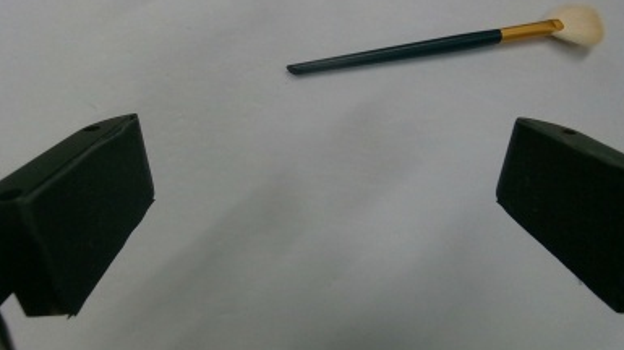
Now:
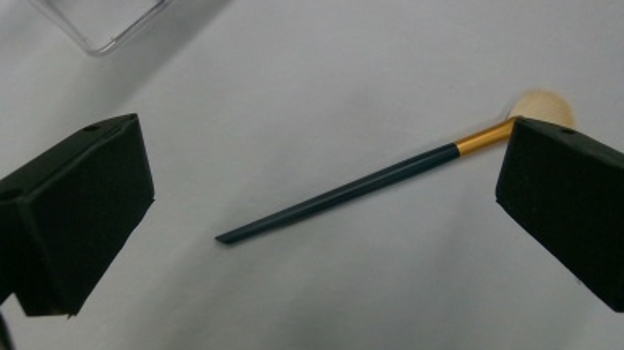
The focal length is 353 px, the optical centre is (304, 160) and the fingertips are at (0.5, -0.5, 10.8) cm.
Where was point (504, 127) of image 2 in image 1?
[543, 24]
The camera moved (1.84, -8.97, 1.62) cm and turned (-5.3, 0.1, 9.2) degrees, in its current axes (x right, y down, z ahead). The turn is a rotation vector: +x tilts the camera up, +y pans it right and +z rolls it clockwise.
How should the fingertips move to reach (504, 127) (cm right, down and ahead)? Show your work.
In image 1: (543, 24)
Lens distortion: small
Corrected for the turn = (543, 24) rotated by (5.3, -0.1, -9.2) degrees = (525, -54)
Parallax in y = -54 - 127 = -181 px
Pixels from centre = -54 - 160 = -214 px
Depth = (focal length * move down - pixels from centre * move ahead) / parallax = (353 * (-8.97) - (-214) * 1.62) / (-181) = (-3166.41 - (-346.68)) / (-181) = -2819.73 / (-181) = 15.6 cm
Right of the camera = (x - centre x) * depth / focal length = (504 - 304) * 15.6 / 353 = 8.8 cm
Down from the camera = (y - centre y) * depth / focal length = (127 - 160) * 15.6 / 353 = -1.5 cm
Offset = (right, down, depth) - fingertips = (8.8, -1.5, 15.6) - (0.5, -0.5, 10.8) = (8.3, -1.0, 4.8) cm
Between the fingers? no
